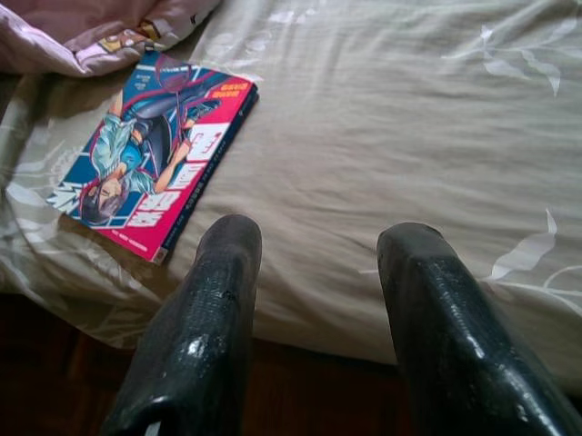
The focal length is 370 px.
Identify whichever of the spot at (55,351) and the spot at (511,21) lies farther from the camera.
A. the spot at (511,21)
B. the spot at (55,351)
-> B
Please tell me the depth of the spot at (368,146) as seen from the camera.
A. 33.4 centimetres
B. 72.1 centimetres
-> A
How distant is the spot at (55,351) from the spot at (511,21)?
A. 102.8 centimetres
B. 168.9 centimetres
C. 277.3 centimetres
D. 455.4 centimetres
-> A
